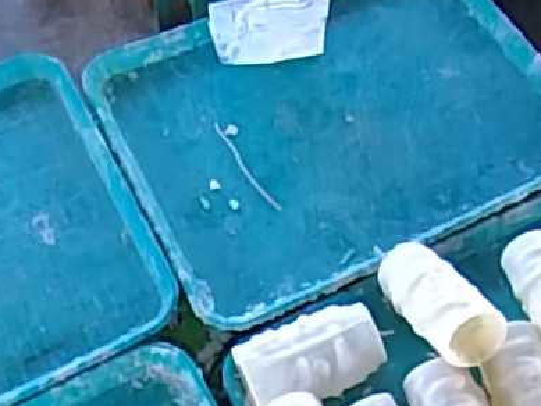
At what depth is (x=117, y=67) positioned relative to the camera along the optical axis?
899 millimetres

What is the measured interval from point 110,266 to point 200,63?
0.830ft

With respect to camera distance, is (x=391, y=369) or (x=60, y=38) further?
(x=60, y=38)

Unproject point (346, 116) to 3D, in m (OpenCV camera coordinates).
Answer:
(0.078, -0.089, 0.875)

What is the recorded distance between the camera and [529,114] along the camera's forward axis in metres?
0.86

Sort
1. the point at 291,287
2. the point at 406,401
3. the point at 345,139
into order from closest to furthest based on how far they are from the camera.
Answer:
the point at 406,401, the point at 291,287, the point at 345,139

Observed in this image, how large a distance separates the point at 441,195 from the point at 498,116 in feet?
0.37

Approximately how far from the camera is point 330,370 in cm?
69.7

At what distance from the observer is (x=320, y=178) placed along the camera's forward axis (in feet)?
2.73

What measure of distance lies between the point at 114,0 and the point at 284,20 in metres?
1.12

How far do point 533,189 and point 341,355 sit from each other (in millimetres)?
260

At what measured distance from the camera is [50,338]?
2.465 ft

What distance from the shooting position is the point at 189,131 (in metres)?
0.86

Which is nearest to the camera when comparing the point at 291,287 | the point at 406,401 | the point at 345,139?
the point at 406,401

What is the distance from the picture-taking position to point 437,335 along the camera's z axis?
26.59 inches

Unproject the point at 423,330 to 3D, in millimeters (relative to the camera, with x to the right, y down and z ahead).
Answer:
(124, 103, 689)

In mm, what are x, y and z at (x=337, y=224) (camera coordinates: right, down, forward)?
(63, 20, 808)

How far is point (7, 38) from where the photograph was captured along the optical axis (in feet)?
6.06

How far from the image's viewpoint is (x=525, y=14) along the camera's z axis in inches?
69.61

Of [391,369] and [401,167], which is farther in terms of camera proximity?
[401,167]

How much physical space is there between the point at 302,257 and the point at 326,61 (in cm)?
23.6

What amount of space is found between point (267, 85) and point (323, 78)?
5.9 cm
